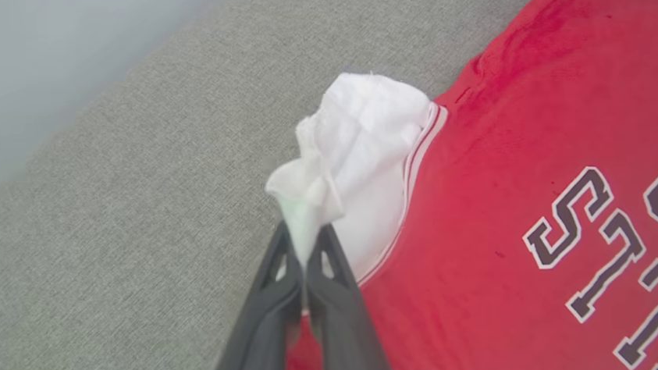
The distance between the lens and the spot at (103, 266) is 23 cm.
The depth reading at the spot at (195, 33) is 31 cm.
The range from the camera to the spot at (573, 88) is 25 cm.
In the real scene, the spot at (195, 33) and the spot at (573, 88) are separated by 28 cm, point to point.
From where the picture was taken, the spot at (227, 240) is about 23 cm away.
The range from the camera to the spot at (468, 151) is 24 cm.
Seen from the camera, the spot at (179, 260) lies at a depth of 22 cm.
